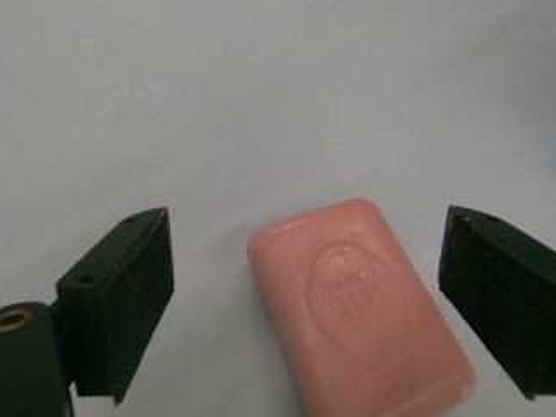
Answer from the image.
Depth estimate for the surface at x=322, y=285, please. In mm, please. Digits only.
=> 126
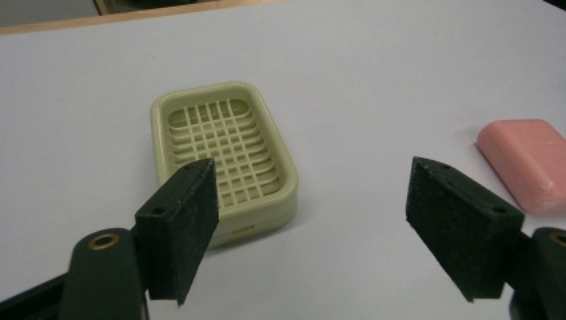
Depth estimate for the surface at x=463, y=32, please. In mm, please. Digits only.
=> 384
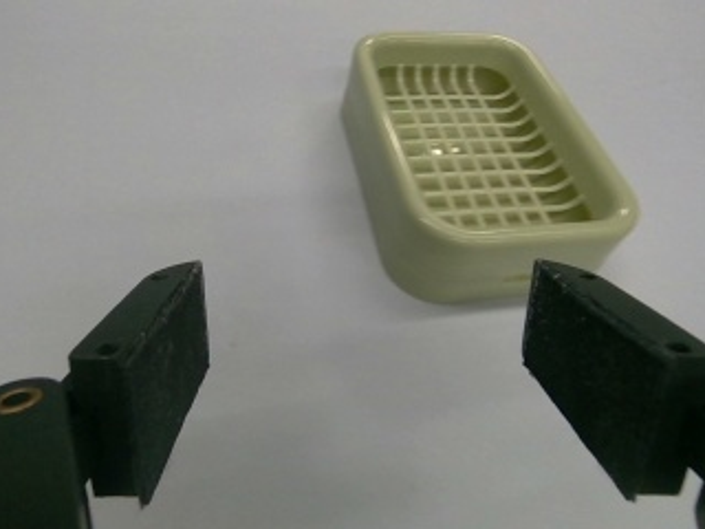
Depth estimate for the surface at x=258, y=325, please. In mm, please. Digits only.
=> 159
